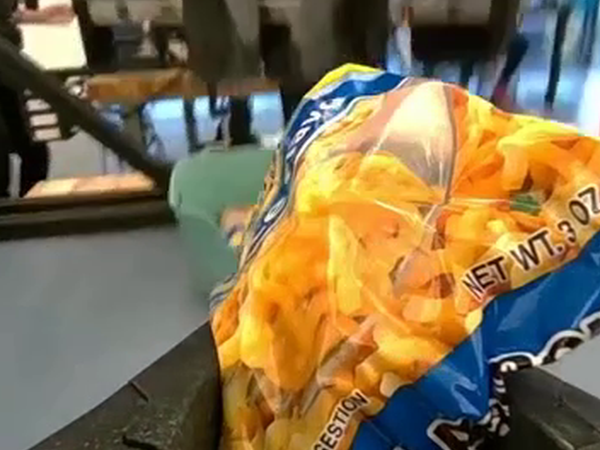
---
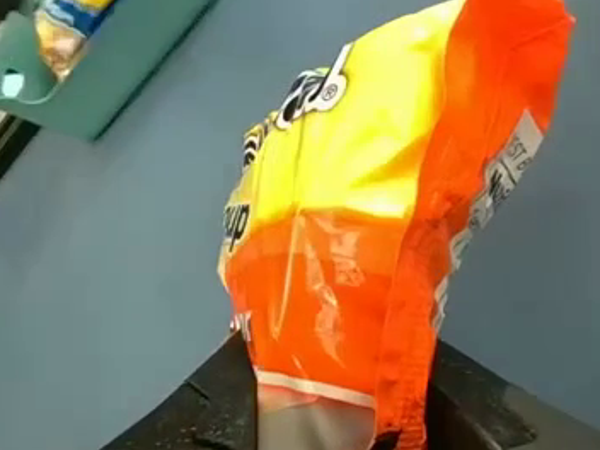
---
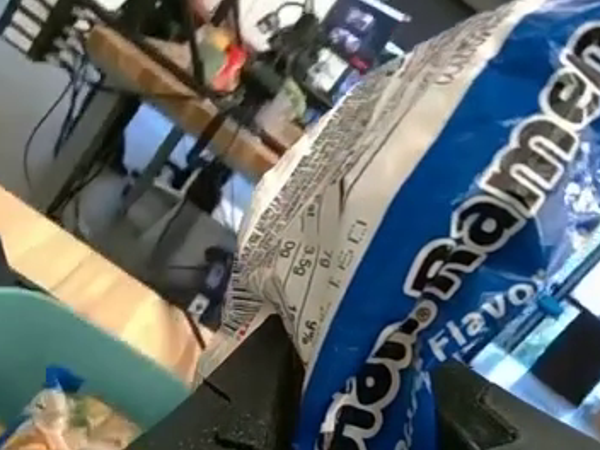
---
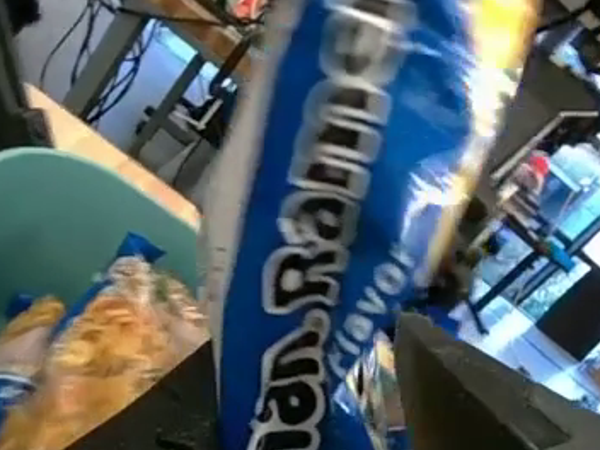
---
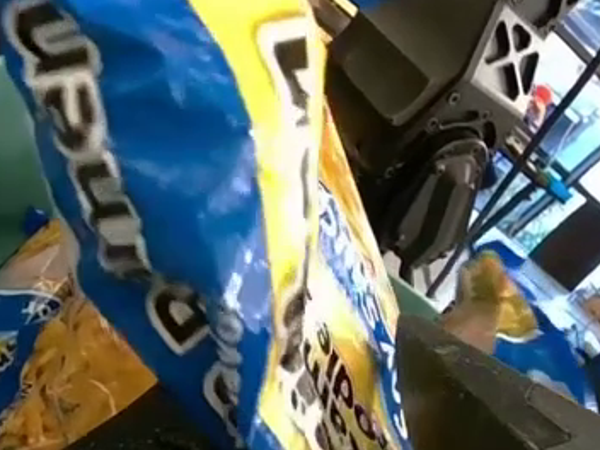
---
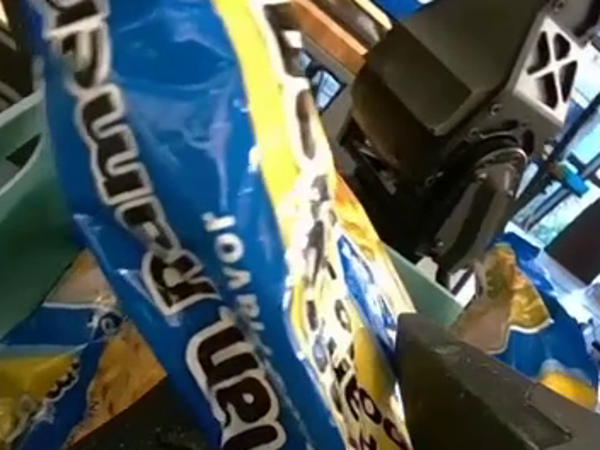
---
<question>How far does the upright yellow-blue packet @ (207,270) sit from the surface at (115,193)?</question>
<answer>0.5in</answer>
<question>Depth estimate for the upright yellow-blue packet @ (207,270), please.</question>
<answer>2.6in</answer>
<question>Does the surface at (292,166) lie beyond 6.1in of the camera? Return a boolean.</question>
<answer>False</answer>
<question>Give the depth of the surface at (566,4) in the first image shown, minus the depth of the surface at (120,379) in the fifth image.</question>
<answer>143.8in</answer>
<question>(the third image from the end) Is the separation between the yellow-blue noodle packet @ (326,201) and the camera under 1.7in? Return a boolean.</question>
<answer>False</answer>
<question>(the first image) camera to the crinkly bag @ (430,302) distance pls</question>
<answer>2.9in</answer>
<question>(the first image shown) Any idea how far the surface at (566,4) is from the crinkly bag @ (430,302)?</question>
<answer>171.1in</answer>
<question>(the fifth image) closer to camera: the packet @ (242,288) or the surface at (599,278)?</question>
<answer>The packet @ (242,288)</answer>
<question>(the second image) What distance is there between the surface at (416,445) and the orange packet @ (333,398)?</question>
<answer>0.5in</answer>
